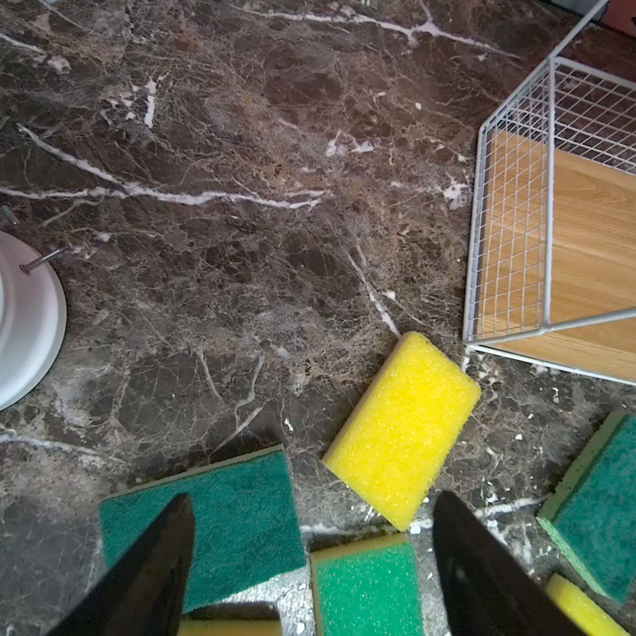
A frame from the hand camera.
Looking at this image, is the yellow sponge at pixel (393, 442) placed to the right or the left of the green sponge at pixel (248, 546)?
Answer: Right
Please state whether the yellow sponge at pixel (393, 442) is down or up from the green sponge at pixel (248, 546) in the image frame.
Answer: Up
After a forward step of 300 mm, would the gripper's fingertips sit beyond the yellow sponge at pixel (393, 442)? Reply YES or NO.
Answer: YES
